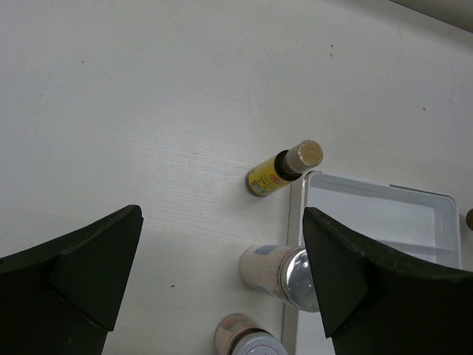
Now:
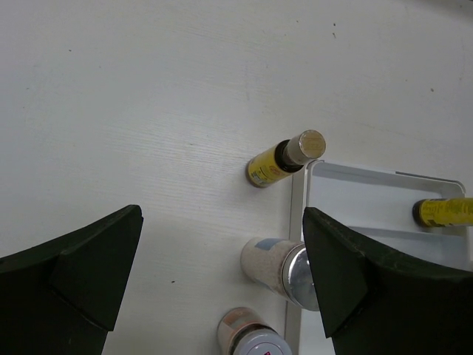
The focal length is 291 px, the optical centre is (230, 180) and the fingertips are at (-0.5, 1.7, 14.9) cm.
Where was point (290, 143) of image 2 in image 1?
[289, 153]
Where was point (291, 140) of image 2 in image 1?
[290, 150]
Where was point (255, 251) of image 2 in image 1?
[254, 257]
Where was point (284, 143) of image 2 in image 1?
[283, 152]
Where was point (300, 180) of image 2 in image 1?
[298, 190]
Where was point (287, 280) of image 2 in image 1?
[285, 282]
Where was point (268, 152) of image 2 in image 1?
[268, 162]
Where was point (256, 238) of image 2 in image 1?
[254, 245]
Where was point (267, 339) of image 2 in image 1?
[264, 342]
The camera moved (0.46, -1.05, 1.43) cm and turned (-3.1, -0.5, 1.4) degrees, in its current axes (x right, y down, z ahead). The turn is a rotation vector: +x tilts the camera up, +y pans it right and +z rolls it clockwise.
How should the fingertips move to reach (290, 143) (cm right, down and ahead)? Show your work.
Match in image 1: (289, 153)
Lens distortion: small
With the camera's turn undone = (289, 153) rotated by (3.1, 0.5, -1.4) degrees = (291, 135)
Parallax in y = 135 - 143 = -8 px, too small to triangulate
Depth by eye ≈ 27.9 cm
Right of the camera = (x - centre x) × depth / focal length = (290 - 230) × 27.9 / 291 = 5.8 cm
Down from the camera = (y - centre y) × depth / focal length = (143 - 180) × 27.9 / 291 = -3.5 cm
Offset = (right, down, depth) - fingertips = (5.8, -3.5, 27.9) - (-0.5, 1.7, 14.9) = (6.3, -5.2, 13.0) cm
Between the fingers? no
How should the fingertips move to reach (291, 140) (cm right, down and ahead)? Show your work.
Match in image 1: (290, 150)
Lens distortion: small
With the camera's turn undone = (290, 150) rotated by (3.1, 0.5, -1.4) degrees = (292, 132)
Parallax in y = 132 - 140 = -8 px, too small to triangulate
Depth by eye ≈ 27.7 cm
Right of the camera = (x - centre x) × depth / focal length = (291 - 230) × 27.7 / 291 = 5.8 cm
Down from the camera = (y - centre y) × depth / focal length = (140 - 180) × 27.7 / 291 = -3.8 cm
Offset = (right, down, depth) - fingertips = (5.8, -3.8, 27.7) - (-0.5, 1.7, 14.9) = (6.3, -5.5, 12.8) cm
Between the fingers? no
